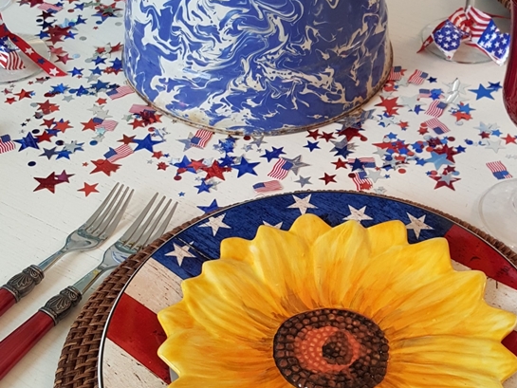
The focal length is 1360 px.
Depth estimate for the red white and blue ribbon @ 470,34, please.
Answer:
113.9 centimeters.
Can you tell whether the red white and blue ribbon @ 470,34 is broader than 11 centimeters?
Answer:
Nope.
